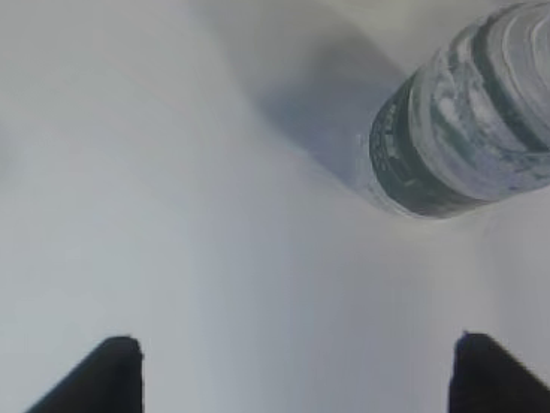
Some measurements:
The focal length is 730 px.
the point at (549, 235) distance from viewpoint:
34.2 centimetres
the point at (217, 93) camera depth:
32.6 centimetres
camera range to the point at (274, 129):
32.8 centimetres
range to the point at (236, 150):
32.4 centimetres
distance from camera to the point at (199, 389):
30.9 centimetres
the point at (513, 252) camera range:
33.8 centimetres
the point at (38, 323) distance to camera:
30.3 centimetres
